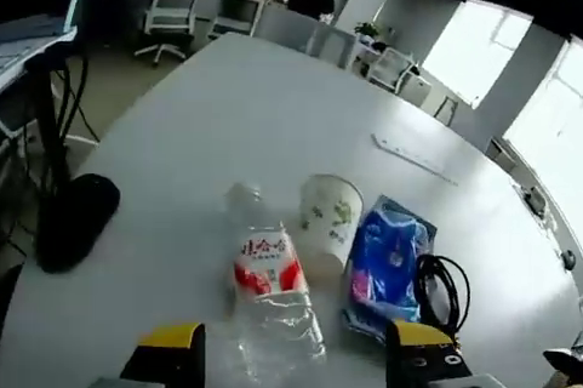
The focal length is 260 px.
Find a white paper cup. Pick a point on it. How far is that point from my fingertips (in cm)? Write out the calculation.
Where the fingertips would meet: pixel (291, 312), depth ≈ 12.4 cm
White paper cup: pixel (332, 203), depth ≈ 21.9 cm
Ahead = object depth - fingertip depth = 21.9 - 12.4 = 9.5 cm
Right of the fingertips ≈ 3.4 cm
Down from the fingertips ≈ -6.0 cm
Straight-line distance = √(ahead² + right² + down²) = √(9.5² + 3.4² + (-6.0)²) = 11.7 cm
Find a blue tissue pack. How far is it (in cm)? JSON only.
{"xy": [392, 237], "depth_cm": 28.0}
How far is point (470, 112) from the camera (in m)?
1.31
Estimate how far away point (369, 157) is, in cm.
44.8
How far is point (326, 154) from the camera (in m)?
0.39
